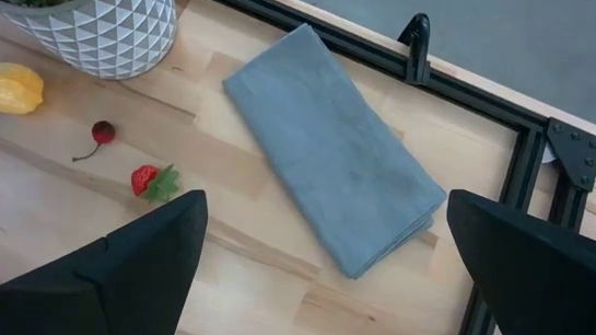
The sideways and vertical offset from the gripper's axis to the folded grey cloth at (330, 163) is 1.5 centimetres right and 9.0 centimetres down.
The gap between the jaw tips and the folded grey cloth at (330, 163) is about 25.5 centimetres.
